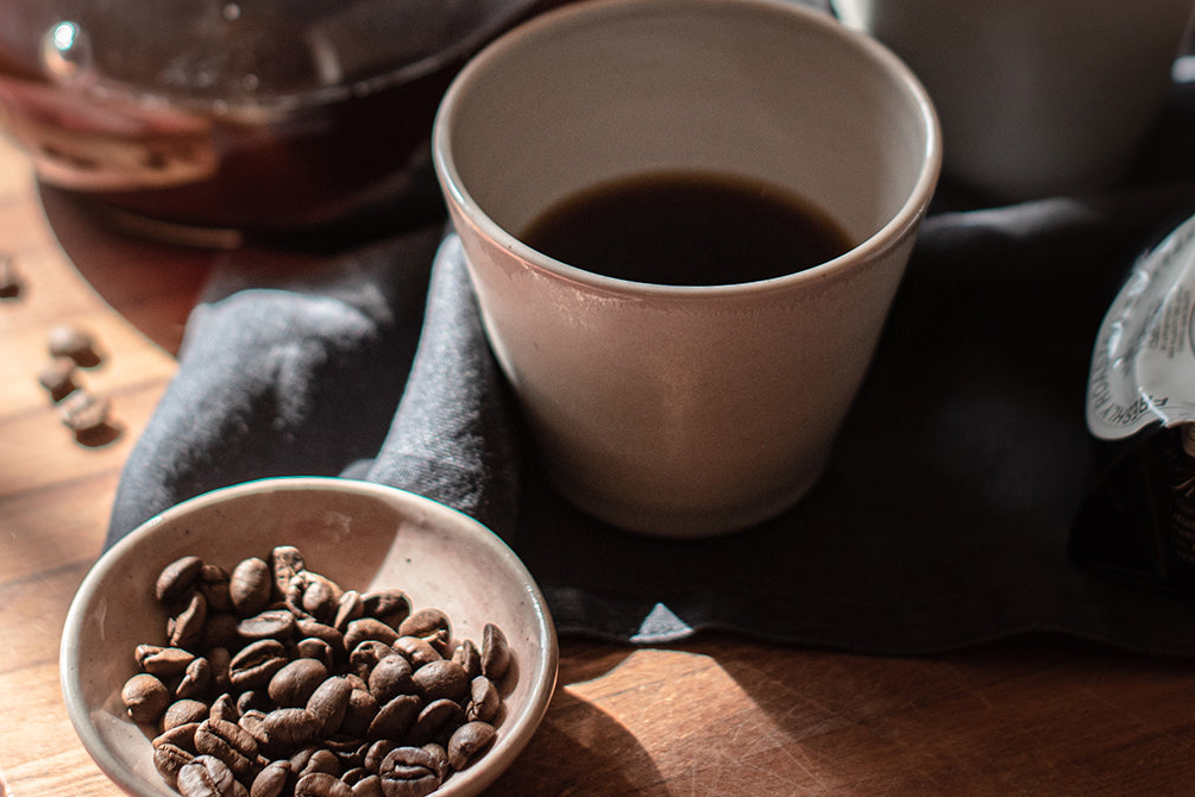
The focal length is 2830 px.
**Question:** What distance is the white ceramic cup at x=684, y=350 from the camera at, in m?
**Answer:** 0.452 m

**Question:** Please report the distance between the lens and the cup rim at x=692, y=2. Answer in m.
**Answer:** 0.502 m

